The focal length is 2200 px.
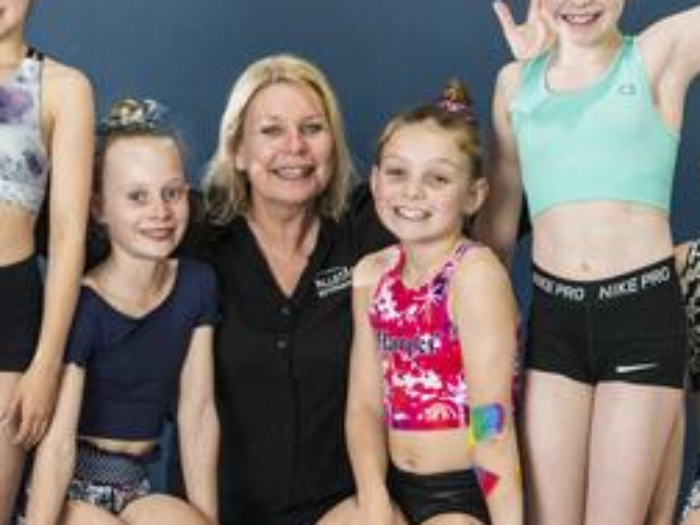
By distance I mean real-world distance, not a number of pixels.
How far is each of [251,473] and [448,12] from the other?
1.62 m

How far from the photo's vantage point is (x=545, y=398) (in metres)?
3.98

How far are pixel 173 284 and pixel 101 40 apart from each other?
1.51 meters

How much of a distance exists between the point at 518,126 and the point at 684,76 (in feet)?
1.03

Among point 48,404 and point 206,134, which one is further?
point 206,134

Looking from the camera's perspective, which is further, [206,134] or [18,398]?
[206,134]

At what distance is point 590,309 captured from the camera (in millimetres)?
3923

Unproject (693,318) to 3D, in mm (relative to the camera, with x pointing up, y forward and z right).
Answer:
(-102, 4033, 627)

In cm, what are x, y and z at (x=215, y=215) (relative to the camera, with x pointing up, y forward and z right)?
(9, 434, -27)

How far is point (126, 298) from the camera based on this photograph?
13.6ft

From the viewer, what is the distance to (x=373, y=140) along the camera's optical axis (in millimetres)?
5440

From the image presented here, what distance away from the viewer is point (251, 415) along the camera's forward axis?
13.9ft

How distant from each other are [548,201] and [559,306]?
0.63ft

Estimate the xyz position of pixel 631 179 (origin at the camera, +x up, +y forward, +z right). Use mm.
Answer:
(149, 3941, 503)

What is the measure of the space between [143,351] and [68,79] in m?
0.54

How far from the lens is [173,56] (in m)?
5.51

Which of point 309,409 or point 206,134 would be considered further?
point 206,134

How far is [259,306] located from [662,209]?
790mm

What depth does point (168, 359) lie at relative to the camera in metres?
4.14

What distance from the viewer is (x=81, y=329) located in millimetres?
4113

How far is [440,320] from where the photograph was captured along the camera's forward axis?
3989 millimetres
